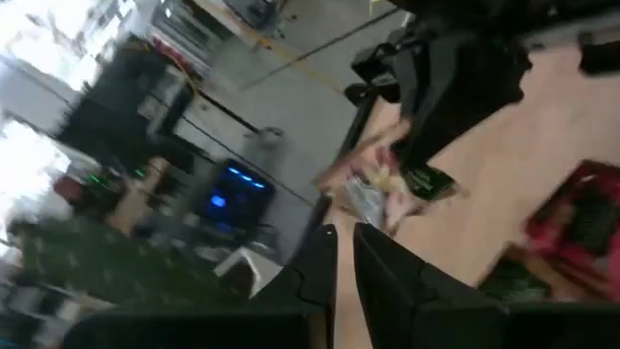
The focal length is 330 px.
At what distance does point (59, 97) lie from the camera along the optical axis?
10.155 feet

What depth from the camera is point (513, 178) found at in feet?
1.18

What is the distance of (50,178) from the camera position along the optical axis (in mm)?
3000

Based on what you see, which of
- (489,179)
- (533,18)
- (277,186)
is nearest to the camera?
(533,18)

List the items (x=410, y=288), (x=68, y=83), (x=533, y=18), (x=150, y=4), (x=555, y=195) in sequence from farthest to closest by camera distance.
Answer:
(x=150, y=4), (x=68, y=83), (x=555, y=195), (x=533, y=18), (x=410, y=288)

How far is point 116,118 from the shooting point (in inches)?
114.68

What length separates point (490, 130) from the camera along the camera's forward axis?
16.38 inches

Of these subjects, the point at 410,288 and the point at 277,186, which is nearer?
the point at 410,288

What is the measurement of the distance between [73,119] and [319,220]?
10.111 feet

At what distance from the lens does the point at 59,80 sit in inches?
123.30

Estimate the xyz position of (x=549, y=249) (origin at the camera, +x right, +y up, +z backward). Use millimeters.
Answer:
(173, -54, -235)

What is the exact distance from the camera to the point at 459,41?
17.2 cm

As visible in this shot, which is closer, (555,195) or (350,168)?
(350,168)

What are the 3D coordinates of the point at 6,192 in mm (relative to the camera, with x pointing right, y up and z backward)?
(-2700, -158, -2895)

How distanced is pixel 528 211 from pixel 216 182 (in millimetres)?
2526

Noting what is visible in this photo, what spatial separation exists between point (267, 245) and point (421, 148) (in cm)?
241.3

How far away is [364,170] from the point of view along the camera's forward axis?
0.625 ft

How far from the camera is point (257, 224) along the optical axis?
2751mm

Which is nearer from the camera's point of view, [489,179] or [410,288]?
[410,288]

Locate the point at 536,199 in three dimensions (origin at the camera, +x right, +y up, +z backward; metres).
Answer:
(0.230, -0.025, -0.332)

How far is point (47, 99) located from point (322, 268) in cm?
392.0

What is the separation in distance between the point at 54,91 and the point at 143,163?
1.14 m

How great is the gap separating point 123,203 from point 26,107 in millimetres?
1289
